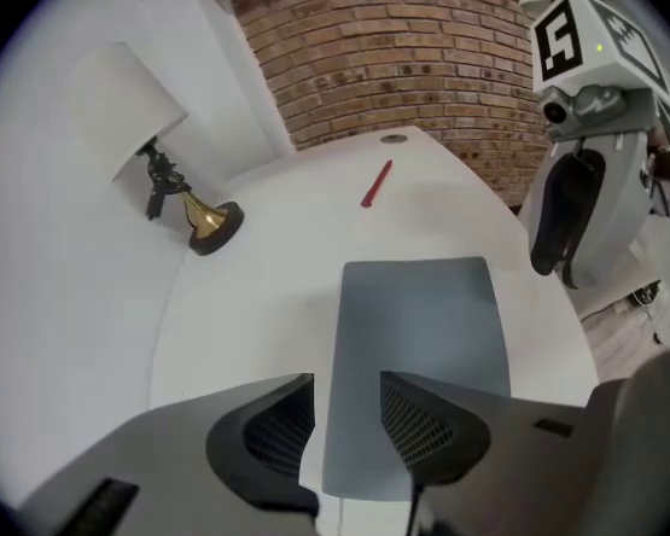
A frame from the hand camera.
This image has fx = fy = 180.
the red pen at x=374, y=185 distance from viewpoint (centimeters)	29
the spot at pixel x=332, y=192 depth (from camera) (centimeters)	32
dist the red pen at x=374, y=185 to the notebook at x=417, y=321 (centimeters)	23
the spot at pixel x=370, y=258 / the spot at pixel x=351, y=324 distance (centimeters)	8
